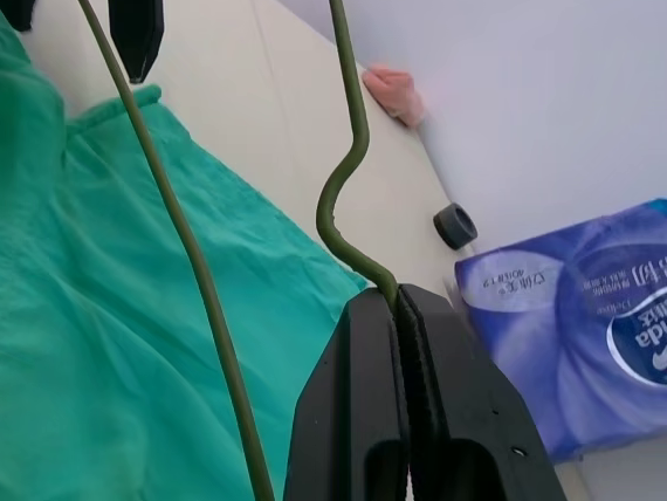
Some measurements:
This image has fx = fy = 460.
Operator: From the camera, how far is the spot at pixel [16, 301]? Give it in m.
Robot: About 0.187 meters from the camera.
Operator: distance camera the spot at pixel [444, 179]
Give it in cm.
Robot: 81.0 centimeters, roughly.
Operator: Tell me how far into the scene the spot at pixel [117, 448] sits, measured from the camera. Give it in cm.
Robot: It's about 18.6 centimeters away.
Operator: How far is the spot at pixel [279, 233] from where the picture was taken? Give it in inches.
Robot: Estimated at 14.4 inches.
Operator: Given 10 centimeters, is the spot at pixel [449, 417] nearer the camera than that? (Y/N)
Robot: Y
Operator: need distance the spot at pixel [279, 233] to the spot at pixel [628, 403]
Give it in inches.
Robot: Best guess: 14.7 inches.
